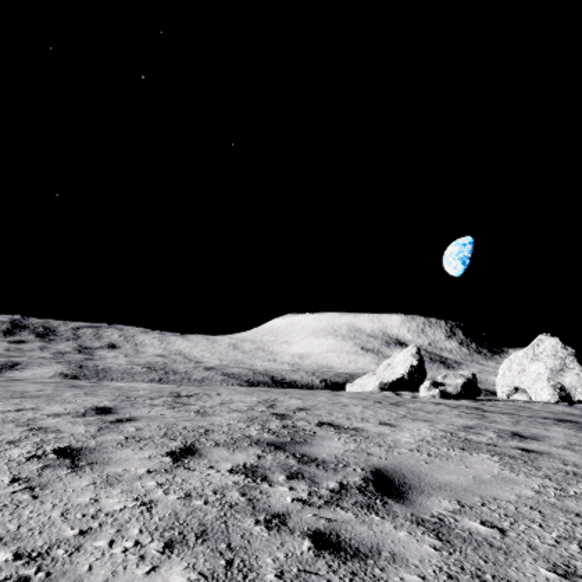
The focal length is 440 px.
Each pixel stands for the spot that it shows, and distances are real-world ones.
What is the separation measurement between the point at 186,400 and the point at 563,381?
1237 inches

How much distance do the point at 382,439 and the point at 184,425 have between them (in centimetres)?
266

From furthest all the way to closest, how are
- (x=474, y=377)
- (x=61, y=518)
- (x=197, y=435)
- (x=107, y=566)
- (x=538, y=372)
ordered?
(x=538, y=372)
(x=474, y=377)
(x=197, y=435)
(x=61, y=518)
(x=107, y=566)

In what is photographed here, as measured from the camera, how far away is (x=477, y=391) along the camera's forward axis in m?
19.6

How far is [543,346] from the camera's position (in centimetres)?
3443

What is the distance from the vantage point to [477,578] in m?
1.95

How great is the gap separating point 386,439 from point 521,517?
287 centimetres

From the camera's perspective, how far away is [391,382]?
37.5 metres

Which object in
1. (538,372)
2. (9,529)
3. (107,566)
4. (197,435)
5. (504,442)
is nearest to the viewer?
(107,566)

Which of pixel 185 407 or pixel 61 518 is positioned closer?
pixel 61 518

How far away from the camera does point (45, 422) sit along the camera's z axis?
17.7ft

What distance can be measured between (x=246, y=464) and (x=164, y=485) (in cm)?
97

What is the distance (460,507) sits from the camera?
116 inches

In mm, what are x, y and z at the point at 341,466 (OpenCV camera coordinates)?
(468, 1690, 4023)

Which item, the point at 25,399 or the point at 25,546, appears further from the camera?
the point at 25,399

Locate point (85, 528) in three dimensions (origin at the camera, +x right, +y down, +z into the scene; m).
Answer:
(-1.12, 1.31, 2.23)

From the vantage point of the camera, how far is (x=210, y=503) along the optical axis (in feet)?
8.88

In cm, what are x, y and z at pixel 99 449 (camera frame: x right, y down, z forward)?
(-185, 156, 404)

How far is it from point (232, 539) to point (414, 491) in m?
1.69

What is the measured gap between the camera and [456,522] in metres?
2.65

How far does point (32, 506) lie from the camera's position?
2508mm

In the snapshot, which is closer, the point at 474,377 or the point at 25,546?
the point at 25,546

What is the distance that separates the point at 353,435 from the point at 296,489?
2902 mm
